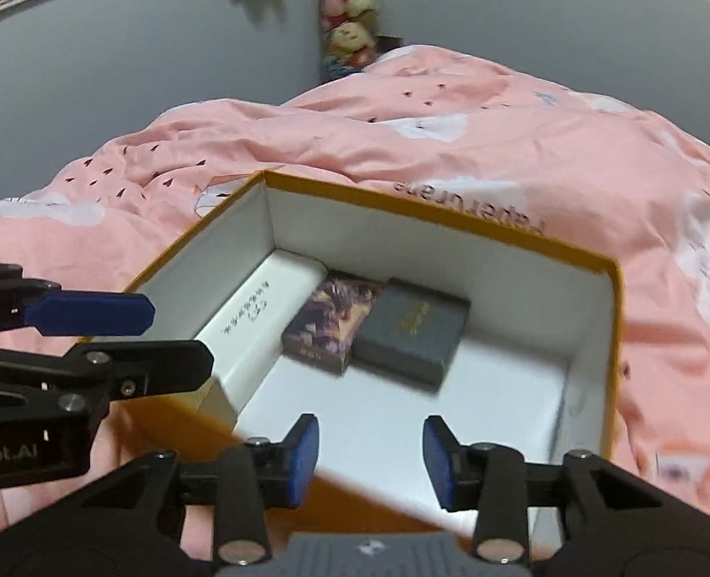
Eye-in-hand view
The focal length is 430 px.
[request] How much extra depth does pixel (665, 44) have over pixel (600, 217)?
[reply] 767 millimeters
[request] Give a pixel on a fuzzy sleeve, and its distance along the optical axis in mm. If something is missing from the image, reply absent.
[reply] absent
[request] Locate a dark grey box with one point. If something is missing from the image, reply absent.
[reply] (411, 331)
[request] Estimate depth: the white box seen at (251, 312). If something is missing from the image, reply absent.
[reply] 356 millimeters
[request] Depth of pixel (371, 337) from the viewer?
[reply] 332 millimeters
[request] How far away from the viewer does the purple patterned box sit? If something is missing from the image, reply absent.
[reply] 360 millimeters
